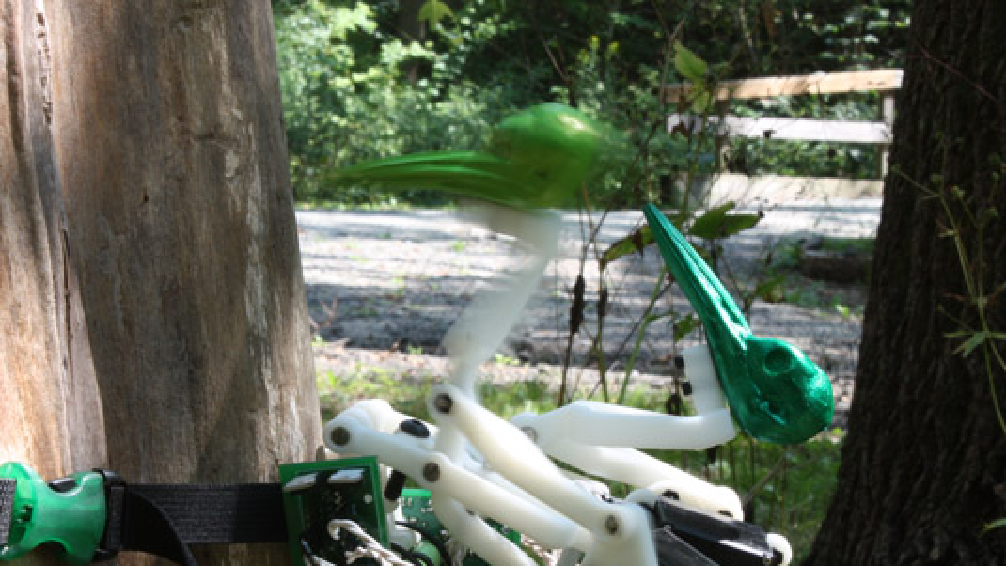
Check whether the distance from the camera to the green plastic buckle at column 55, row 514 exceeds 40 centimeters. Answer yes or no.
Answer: Yes.
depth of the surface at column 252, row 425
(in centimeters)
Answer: Somewhere near 88.9 centimeters.
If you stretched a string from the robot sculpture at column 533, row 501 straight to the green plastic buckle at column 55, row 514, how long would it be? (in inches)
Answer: Straight line: 8.8 inches.
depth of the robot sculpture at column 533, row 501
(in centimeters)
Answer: That's 89.7 centimeters.
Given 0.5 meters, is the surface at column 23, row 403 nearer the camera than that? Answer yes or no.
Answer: No.
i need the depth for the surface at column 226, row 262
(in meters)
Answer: It's 0.872 meters away.
